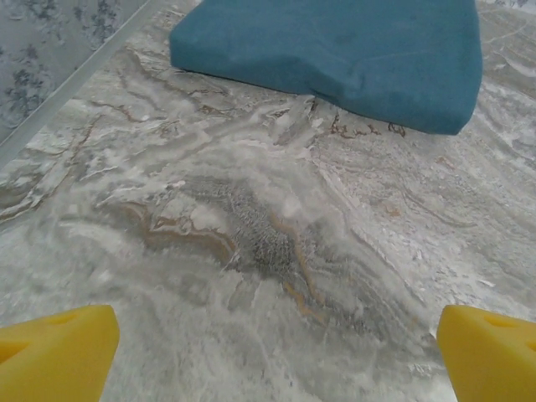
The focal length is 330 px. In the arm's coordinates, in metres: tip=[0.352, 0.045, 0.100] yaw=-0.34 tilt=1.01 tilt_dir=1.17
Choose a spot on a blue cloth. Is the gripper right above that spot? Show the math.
Blue cloth: pixel (399, 62)
Going straight down, the gripper lands at: (262, 359)
Error right in the image ~ 0.091 m
Error up in the image ~ 0.187 m
Image right, in the arm's axes = (cos(yaw), sin(yaw)) = (cos(-0.34), sin(-0.34)) = (0.943, -0.333)
Image up, in the arm's axes = (-sin(yaw), cos(yaw)) = (0.333, 0.943)
Move = error right * image right + error up * image up = 0.091 * (0.943, -0.333) + 0.187 * (0.333, 0.943) = (0.148, 0.146) m
Goal = tip + move = (0.352, 0.045) + (0.148, 0.146) = (0.500, 0.191) m
Distance to move = sqrt(0.148**2 + 0.146**2) = 0.208 m
Lined up (within 0.02 m)? 0.208 >= 0.02, so no
